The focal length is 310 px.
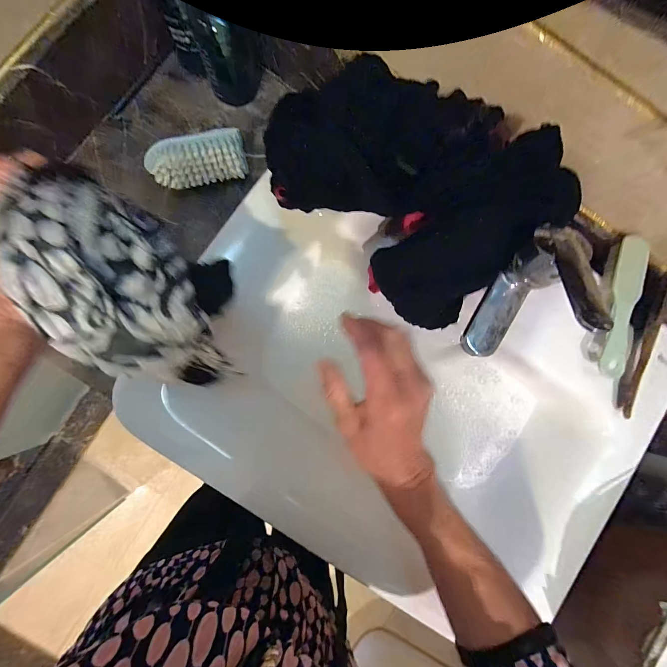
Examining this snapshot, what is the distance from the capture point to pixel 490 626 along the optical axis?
210 mm

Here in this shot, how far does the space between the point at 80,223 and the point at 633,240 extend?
1.576 feet

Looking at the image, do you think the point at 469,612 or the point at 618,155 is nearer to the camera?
the point at 469,612

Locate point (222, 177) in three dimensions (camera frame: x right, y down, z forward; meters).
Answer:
(-0.140, -0.197, 0.392)

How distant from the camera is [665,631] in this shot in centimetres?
25.3

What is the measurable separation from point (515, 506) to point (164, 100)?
0.668 m

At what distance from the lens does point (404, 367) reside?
0.702 ft

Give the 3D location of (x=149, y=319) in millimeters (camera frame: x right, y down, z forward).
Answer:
(-103, -8, 174)

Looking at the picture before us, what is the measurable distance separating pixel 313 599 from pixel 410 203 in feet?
1.458

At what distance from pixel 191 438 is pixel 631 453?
18.79 inches

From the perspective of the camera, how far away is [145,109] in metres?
0.396

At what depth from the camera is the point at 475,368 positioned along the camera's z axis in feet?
1.358

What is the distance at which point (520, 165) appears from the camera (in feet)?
0.858

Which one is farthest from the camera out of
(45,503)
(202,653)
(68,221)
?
(45,503)

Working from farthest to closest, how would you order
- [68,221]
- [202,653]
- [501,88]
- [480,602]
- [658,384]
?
[658,384], [501,88], [480,602], [202,653], [68,221]

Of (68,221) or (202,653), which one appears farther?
(202,653)

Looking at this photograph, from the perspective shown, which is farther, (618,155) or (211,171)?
(211,171)

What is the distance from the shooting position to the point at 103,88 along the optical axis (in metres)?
0.364

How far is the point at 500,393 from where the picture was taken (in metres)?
0.411

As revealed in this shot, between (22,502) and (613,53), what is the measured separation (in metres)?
1.422

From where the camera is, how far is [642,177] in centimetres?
28.4

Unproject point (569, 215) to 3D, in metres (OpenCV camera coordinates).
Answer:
(0.193, -0.097, 0.254)

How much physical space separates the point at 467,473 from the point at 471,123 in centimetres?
40.0
